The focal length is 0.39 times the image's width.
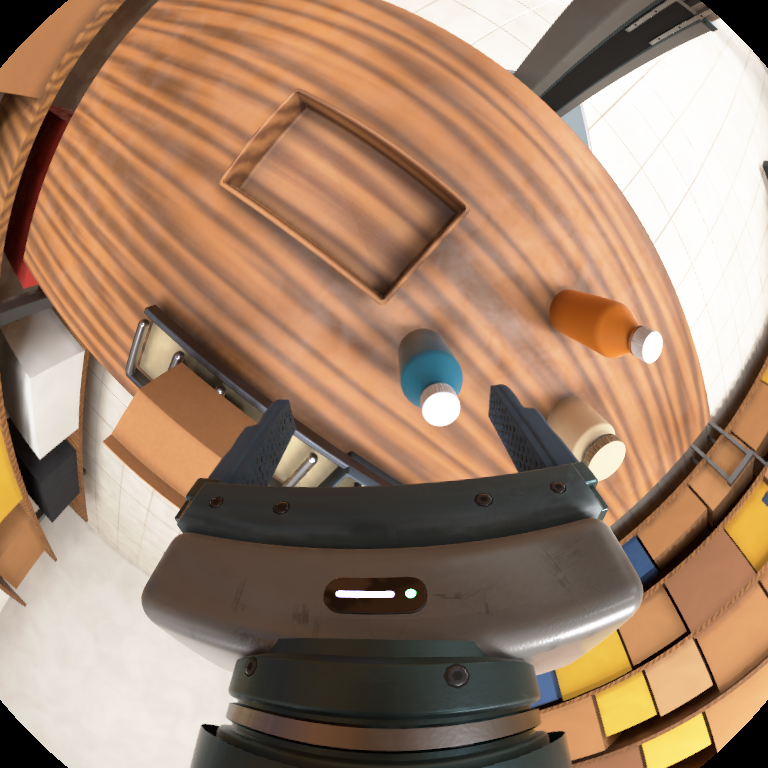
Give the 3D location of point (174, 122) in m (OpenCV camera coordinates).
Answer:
(-0.275, -0.343, 0.214)

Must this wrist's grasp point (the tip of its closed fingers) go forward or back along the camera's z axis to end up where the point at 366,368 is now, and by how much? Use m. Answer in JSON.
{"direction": "forward", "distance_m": 0.184}

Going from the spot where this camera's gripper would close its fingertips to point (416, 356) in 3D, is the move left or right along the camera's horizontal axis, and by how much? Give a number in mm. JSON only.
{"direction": "right", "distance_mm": 24}

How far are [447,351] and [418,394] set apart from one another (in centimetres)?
4.9

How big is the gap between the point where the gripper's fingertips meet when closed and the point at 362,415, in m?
0.213

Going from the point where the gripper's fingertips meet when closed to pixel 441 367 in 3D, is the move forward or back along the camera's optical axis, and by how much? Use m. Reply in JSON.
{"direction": "forward", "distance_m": 0.073}

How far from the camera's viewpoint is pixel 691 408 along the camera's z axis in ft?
1.188

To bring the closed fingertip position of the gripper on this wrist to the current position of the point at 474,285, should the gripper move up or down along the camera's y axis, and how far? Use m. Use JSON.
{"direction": "up", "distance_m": 0.121}

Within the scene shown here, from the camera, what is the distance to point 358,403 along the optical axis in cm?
36.6

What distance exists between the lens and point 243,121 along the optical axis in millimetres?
227

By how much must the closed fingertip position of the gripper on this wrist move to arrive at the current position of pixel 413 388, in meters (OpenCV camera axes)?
(0.021, -0.010, 0.078)

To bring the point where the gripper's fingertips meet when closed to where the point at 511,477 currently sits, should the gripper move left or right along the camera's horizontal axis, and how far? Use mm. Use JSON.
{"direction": "right", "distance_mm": 31}

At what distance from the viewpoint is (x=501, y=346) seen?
1.092ft

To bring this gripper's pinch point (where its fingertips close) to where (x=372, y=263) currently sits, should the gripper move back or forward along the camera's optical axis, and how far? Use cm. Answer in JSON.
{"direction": "forward", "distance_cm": 13.2}

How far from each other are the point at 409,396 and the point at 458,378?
44 mm

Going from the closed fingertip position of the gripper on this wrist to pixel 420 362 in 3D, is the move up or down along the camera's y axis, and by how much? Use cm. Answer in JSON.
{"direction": "up", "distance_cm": 3.1}

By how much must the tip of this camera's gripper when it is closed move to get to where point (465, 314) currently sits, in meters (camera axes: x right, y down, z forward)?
(0.088, -0.091, 0.156)

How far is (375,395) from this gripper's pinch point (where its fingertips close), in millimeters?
198

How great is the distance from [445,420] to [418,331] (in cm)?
13.0

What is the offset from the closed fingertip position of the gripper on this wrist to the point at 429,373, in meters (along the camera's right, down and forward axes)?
(0.033, -0.022, 0.070)
